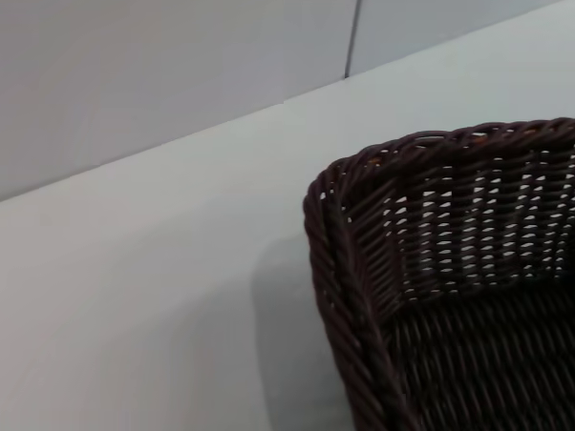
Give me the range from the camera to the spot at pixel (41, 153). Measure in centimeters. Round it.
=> about 36 centimeters
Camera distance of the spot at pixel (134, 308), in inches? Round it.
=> about 12 inches
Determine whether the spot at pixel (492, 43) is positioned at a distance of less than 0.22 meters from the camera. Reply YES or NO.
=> NO
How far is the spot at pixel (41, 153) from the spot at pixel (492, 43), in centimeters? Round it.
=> about 39 centimeters
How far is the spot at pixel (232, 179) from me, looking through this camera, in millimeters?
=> about 392 millimeters
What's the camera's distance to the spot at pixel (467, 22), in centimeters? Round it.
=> about 53 centimeters
